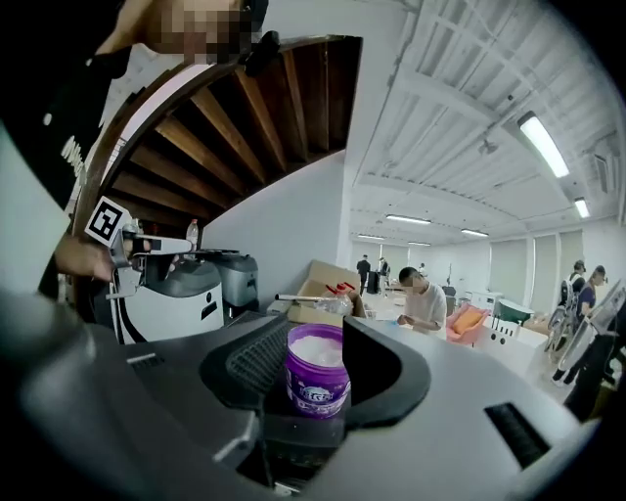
Pick the farther one: the surface at 317,250 or the tub at 317,377.
Answer: surface at 317,250
Is the surface at 410,185 in front of the surface at 247,193, as seen from the camera?
Answer: No
distance camera the surface at 302,325
Measure in feet. Number only.
Answer: 1.1
Range to the surface at 320,349 in feet? Number only.
Answer: 1.0
